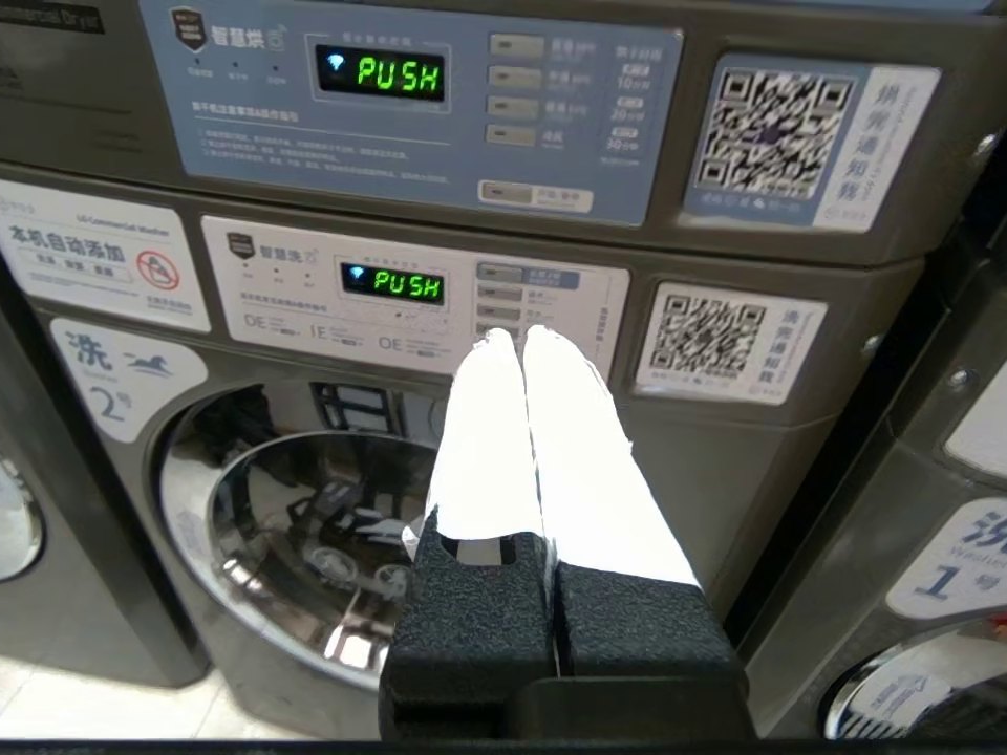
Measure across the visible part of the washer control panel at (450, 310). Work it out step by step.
Physical size ~ 27.9 cm
Endpoints: (217, 280), (617, 332)
Apparent size = sqrt((617 - 217)**2 + (332 - 280)**2) = 403 px
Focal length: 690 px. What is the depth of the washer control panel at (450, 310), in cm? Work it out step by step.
Distance from the camera = focal length * physical size / apparent size = 690 * 27.9 / 403 = 47.8 cm
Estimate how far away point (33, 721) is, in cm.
114.3
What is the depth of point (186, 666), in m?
1.132
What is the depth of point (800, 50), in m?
0.318
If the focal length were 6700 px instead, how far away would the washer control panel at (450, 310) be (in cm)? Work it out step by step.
Distance from the camera = focal length * physical size / apparent size = 6700 * 27.9 / 403 = 463.8 cm
